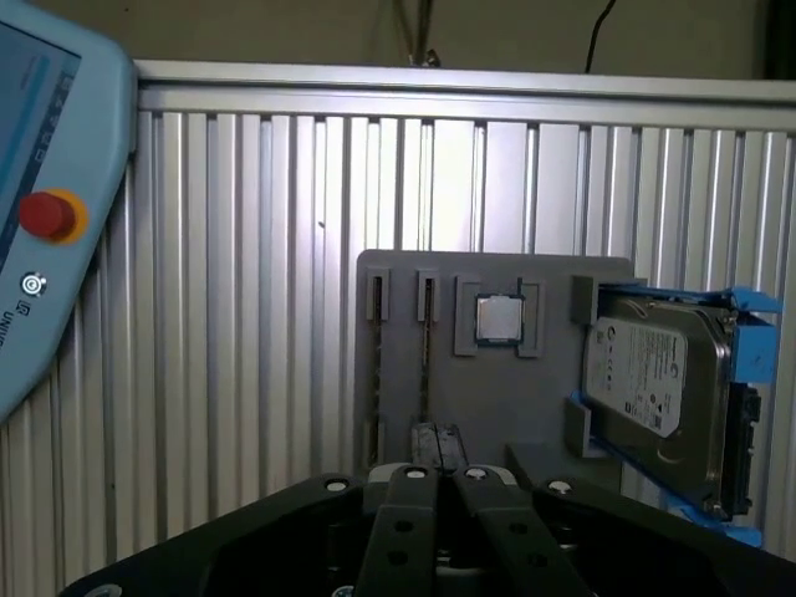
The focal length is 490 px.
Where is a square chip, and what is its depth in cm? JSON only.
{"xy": [498, 319], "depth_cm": 35.4}
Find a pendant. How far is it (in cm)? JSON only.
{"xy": [62, 124], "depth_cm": 32.5}
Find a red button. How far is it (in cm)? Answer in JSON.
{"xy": [46, 215], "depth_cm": 31.2}
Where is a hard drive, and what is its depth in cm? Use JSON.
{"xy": [653, 379], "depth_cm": 27.5}
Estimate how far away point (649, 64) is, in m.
1.122
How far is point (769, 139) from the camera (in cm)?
36.8
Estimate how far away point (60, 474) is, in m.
0.379
